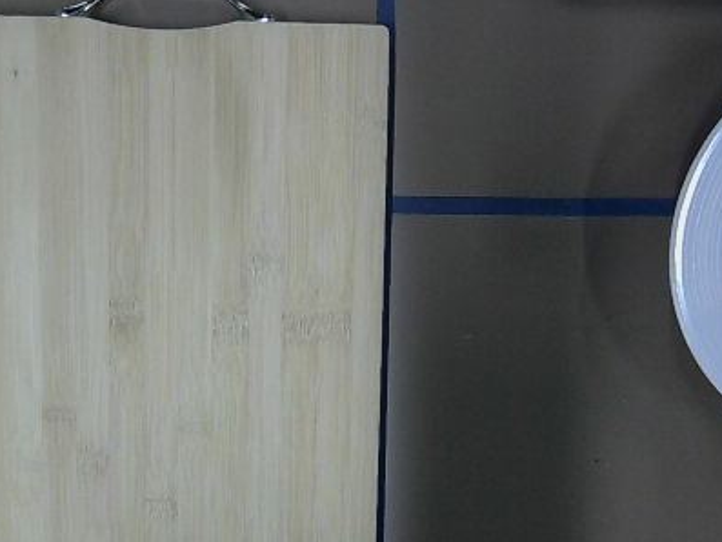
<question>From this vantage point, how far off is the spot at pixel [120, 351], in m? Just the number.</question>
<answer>0.475</answer>
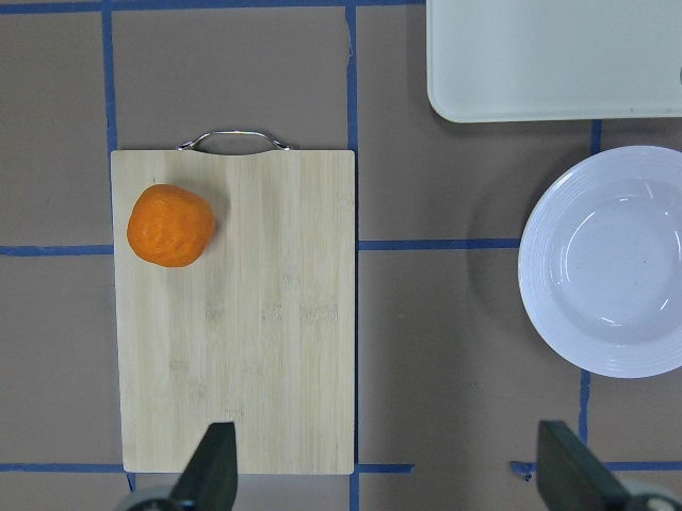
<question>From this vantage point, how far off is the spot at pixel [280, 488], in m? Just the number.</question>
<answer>0.533</answer>
